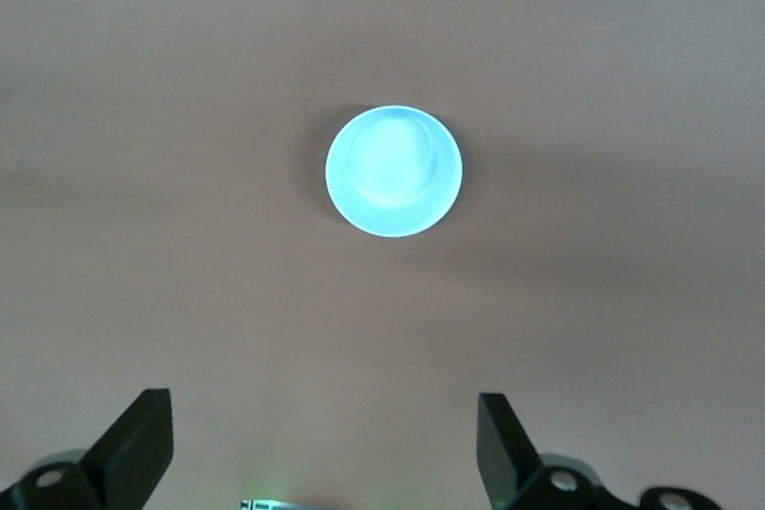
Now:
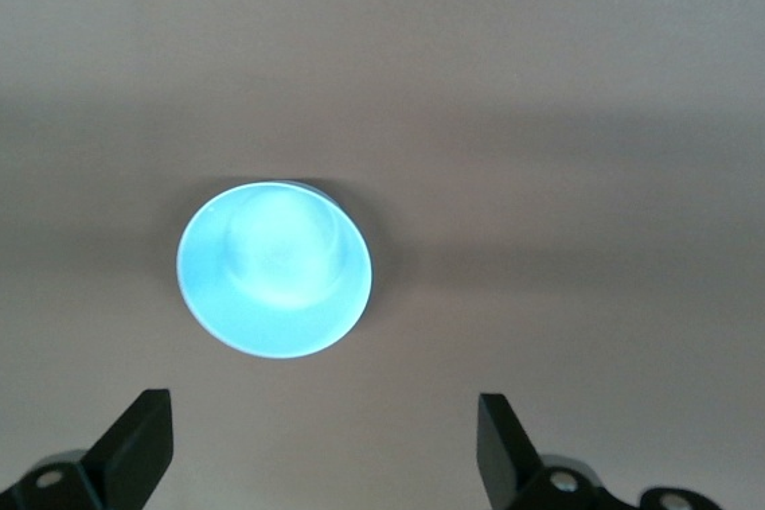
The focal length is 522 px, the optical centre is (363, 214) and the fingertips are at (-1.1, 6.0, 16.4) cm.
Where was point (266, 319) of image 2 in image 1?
[370, 211]
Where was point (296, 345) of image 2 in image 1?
[387, 231]
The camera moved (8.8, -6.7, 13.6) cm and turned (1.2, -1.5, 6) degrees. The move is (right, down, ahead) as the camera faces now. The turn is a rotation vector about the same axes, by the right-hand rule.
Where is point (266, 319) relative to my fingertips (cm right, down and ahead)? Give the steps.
Same point in image 1: (370, 211)
Lens distortion: small
Corrected for the turn = (370, 211) rotated by (-1.2, 1.5, -6) degrees = (384, 220)
Disparity in x = 384 - 266 = 118 px
Pixels from centre = 384 - 363 = 21 px
Depth = (focal length · move right - pixels from centre · move ahead) / disparity = (522 · 8.8 - 21 · 13.6) / 118 = (4593.6 - 285.6) / 118 = 4308 / 118 = 36.5 cm
Right of the camera = (x - centre x) · depth / focal length = (266 - 363) · 36.5 / 522 = -6.8 cm
Down from the camera = (y - centre y) · depth / focal length = (319 - 214) · 36.5 / 522 = 7.3 cm
Offset = (right, down, depth) - fingertips = (-6.8, 7.3, 36.5) - (-1.1, 6.0, 16.4) = (-5.7, 1.3, 20.1) cm
Between the fingers? no
